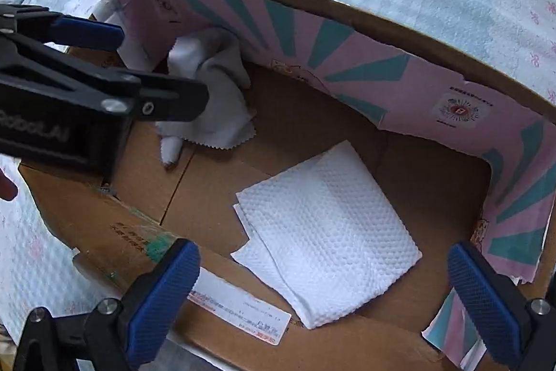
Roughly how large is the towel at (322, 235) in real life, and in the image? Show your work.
Real size ≈ 9.9 cm
Opposite edges: (256, 276), (385, 197)
Size in the image = √((385 - 256)² + (276 - 197)²) = 151 px
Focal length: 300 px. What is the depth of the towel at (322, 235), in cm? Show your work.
Depth = focal length · real size / size in the image = 300 · 9.9 / 151 = 19.7 cm
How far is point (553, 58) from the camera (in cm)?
21.6
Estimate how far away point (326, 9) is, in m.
0.134
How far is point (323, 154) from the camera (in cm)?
21.1
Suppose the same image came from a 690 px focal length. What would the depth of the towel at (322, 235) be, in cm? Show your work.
Depth = focal length · real size / size in the image = 690 · 9.9 / 151 = 45.2 cm
